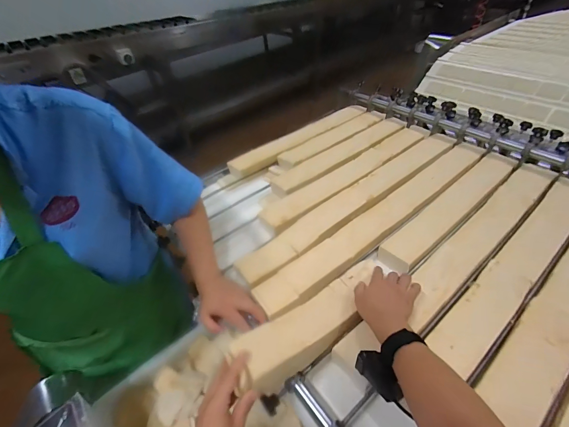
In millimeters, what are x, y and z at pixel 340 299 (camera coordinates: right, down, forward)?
(108, 165, 571)

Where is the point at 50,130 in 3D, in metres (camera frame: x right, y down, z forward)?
(-0.353, -0.124, 0.448)

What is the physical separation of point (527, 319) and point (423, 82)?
1300 mm

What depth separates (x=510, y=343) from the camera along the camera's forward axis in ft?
1.601

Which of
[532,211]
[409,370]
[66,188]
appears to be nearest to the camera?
[409,370]

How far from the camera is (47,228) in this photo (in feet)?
1.549

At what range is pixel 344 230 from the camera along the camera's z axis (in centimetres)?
71.2

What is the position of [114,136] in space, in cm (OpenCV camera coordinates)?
(-28.7, -13.1, 50.2)

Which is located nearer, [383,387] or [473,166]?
[383,387]

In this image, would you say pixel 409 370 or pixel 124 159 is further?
pixel 124 159

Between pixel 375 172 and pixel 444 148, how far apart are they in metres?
0.240

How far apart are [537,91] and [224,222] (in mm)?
1346

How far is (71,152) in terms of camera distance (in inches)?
18.38

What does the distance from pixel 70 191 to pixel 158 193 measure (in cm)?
14.3

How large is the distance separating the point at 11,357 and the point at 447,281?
193.2cm

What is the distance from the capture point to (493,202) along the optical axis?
0.711 m

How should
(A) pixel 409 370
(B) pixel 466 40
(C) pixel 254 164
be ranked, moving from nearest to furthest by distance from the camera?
(A) pixel 409 370
(C) pixel 254 164
(B) pixel 466 40

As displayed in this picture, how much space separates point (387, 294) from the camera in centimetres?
51.0

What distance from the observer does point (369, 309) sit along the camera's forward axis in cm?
50.3

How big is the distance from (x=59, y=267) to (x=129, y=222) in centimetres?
14.1

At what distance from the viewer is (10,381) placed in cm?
144.1

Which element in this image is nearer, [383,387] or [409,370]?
[409,370]

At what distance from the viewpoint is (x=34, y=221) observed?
459 mm
